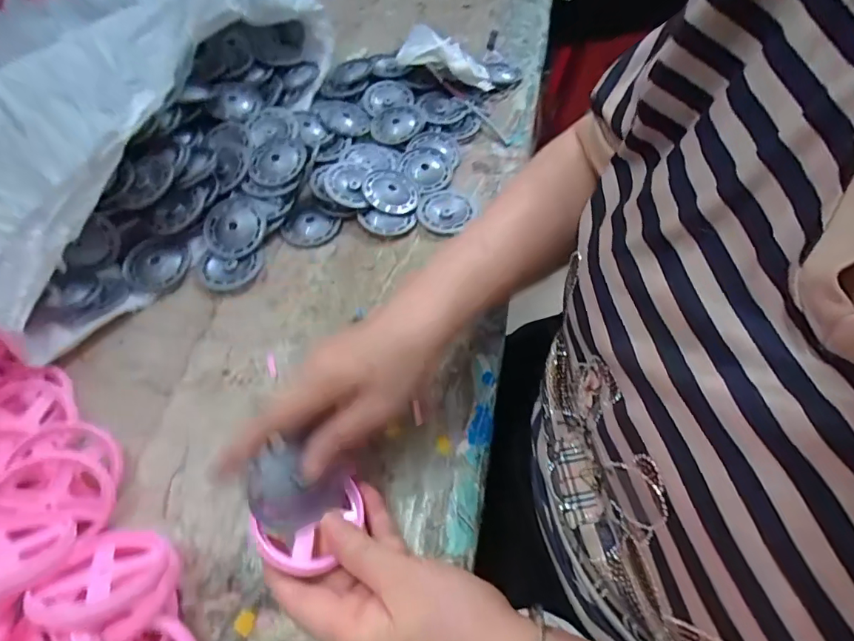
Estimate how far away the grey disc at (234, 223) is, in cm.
43.5
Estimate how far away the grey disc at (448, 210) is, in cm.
45.8
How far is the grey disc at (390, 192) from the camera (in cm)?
46.2
